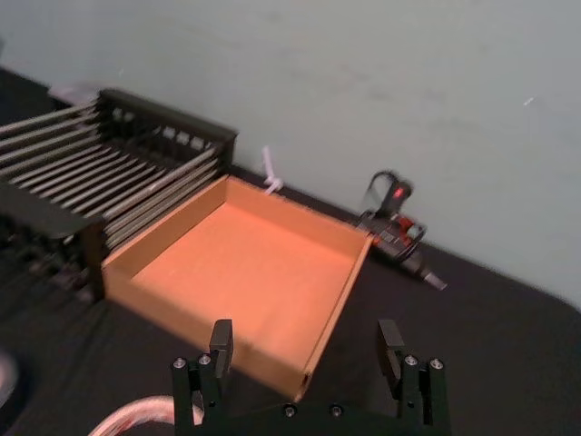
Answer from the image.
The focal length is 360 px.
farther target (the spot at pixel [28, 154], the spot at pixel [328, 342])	The spot at pixel [28, 154].
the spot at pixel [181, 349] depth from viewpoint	0.297 m.
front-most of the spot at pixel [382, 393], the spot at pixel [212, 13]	The spot at pixel [382, 393].
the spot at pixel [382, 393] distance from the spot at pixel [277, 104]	0.385 m.
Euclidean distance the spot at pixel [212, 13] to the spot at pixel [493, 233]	0.478 m.
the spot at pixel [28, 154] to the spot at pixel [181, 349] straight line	0.323 m.
